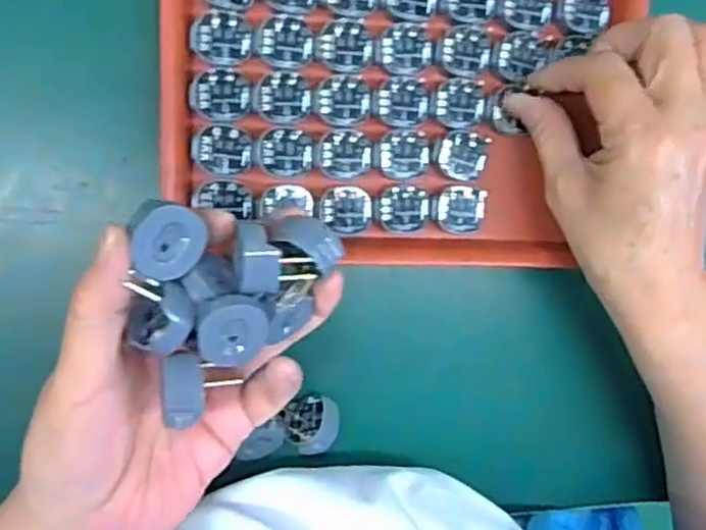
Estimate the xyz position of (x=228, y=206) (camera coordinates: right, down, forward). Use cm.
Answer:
(-6.1, -2.9, 35.1)

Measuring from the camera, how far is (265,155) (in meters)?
0.351

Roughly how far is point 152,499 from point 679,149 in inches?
10.27

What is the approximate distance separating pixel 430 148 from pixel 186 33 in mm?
130

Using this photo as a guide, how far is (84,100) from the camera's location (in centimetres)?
46.2

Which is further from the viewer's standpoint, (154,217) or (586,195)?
(586,195)

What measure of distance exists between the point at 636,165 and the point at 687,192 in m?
0.031

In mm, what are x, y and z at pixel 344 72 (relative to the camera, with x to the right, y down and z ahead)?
(-4, -94, 354)

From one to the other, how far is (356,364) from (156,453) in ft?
0.407

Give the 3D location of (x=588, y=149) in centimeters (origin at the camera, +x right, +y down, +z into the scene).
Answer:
(11.1, -5.4, 33.9)

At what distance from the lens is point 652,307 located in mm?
327

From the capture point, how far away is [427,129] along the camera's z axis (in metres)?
0.363

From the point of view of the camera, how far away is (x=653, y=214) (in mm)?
311

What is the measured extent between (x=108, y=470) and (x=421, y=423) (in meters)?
0.182

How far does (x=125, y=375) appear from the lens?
0.272 metres

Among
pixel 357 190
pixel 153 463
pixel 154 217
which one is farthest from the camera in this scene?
pixel 357 190

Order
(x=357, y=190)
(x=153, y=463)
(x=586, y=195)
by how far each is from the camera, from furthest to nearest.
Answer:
(x=357, y=190)
(x=586, y=195)
(x=153, y=463)

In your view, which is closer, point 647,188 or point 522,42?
point 647,188

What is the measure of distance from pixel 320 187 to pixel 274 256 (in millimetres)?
102

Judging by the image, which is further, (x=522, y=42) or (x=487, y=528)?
(x=522, y=42)

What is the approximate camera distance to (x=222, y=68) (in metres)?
0.343

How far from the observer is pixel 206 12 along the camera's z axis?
1.107 feet

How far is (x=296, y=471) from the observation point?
0.350m
